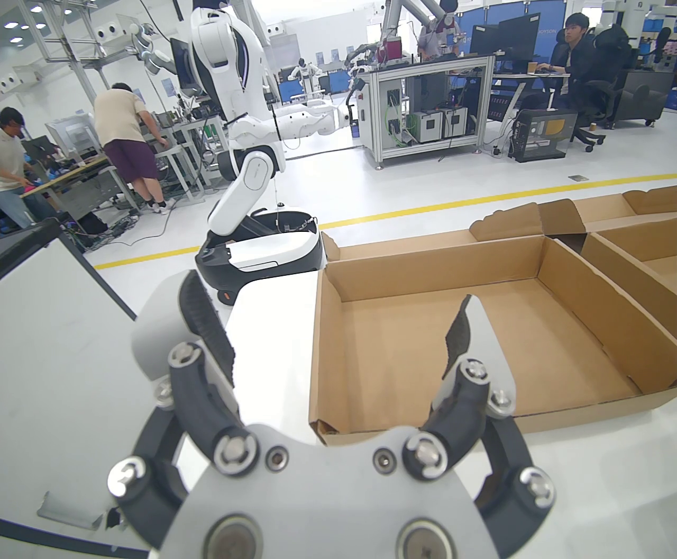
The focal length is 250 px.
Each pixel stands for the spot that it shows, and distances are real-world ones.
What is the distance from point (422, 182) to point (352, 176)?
0.785m

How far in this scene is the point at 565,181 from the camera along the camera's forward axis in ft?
6.604

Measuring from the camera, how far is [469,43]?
8.862 feet

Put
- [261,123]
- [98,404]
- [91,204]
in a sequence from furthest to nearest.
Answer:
[91,204] → [261,123] → [98,404]

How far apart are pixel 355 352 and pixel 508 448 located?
0.836 ft

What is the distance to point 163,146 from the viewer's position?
112.49 inches

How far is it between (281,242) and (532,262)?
1169 mm

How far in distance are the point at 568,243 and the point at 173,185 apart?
4.367m

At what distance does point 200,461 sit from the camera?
0.817 feet

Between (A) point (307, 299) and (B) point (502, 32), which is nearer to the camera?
(A) point (307, 299)

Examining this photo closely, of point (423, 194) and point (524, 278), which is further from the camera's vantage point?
point (423, 194)

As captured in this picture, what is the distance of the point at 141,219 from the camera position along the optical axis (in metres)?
3.050

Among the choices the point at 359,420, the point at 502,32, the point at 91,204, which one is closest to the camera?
the point at 359,420

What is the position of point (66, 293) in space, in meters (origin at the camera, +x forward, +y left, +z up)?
(0.386, 0.431, -0.017)

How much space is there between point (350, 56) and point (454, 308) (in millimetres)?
4582

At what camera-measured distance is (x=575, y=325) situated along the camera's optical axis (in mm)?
285

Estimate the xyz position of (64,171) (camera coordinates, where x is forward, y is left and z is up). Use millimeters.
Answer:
(2643, 3039, 1273)

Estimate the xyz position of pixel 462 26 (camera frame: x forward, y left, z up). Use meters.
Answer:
(2.800, -1.607, 3.120)

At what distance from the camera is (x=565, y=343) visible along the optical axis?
27.1 centimetres

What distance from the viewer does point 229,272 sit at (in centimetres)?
131.4

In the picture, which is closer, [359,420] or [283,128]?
[359,420]

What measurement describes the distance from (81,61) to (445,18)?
15.287ft

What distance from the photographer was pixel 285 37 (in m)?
4.221
